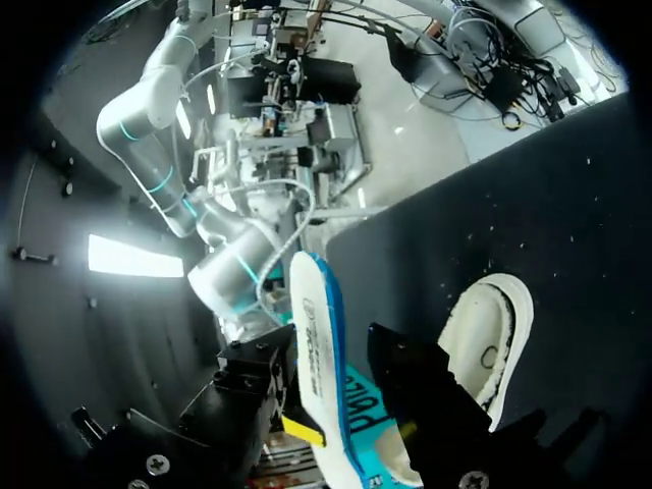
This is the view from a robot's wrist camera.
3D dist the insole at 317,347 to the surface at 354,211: 1.4 m.
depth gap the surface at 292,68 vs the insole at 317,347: 1.5 m.
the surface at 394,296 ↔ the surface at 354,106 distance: 2.1 m.
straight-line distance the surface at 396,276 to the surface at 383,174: 1.4 m.
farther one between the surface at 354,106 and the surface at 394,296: The surface at 354,106.
